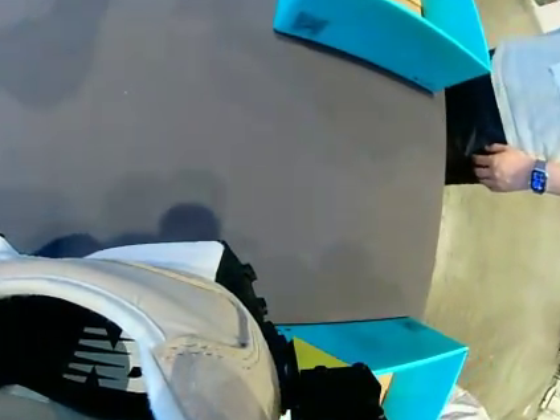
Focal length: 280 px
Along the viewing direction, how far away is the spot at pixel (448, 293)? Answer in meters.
1.565 m.

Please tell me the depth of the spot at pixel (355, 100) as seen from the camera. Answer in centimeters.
37.8 cm.

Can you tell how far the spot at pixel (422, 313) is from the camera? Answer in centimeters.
43.8 cm.

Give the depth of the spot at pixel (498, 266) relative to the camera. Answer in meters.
1.775 m.

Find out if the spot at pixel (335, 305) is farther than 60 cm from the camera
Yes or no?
No.

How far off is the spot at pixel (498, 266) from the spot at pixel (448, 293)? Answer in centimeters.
74.5 cm.

